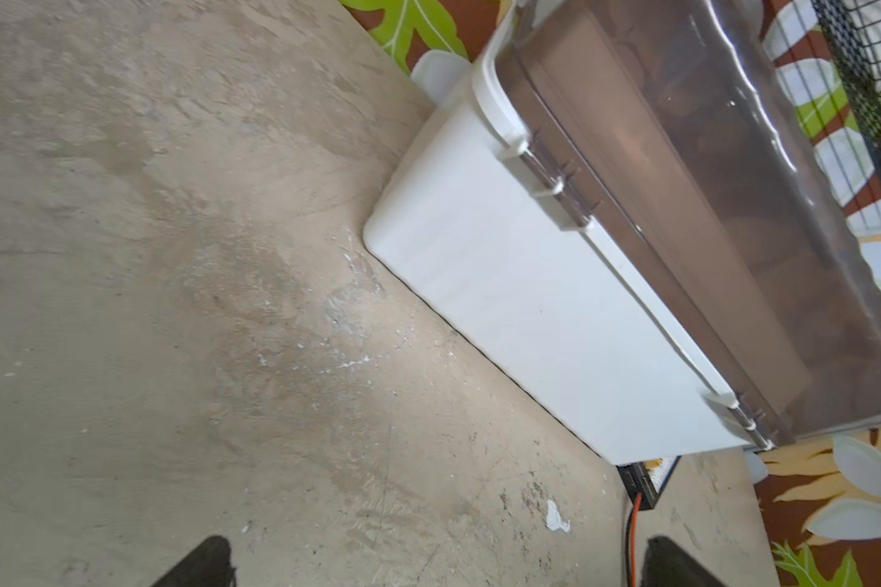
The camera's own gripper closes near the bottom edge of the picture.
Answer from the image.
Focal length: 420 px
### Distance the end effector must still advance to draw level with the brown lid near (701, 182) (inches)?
5.8

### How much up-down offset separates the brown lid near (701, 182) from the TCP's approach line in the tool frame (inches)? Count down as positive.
-2.2

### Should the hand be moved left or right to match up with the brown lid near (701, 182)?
right

